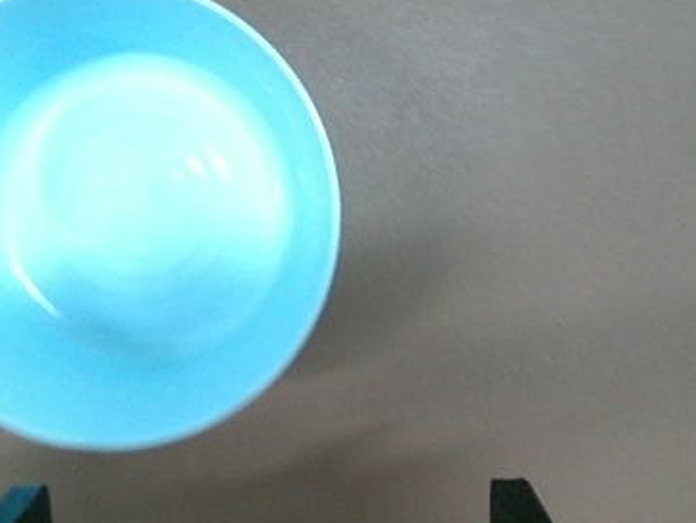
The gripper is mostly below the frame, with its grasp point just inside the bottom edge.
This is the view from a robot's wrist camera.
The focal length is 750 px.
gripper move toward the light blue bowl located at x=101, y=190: 5.8cm to the left; 6.6cm up; 7.7cm forward
